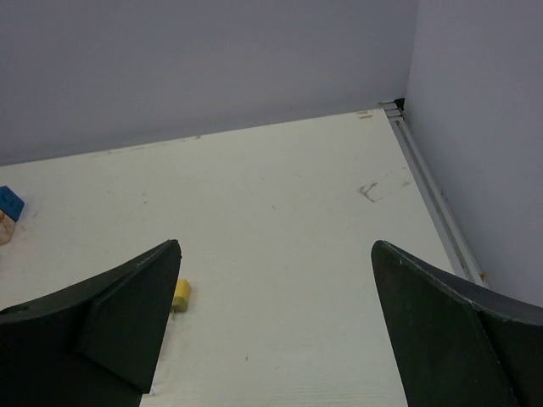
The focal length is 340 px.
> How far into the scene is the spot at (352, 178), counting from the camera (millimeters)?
643
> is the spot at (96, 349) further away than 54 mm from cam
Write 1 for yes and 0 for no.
1
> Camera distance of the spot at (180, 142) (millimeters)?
808
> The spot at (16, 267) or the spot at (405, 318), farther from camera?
spot at (16, 267)
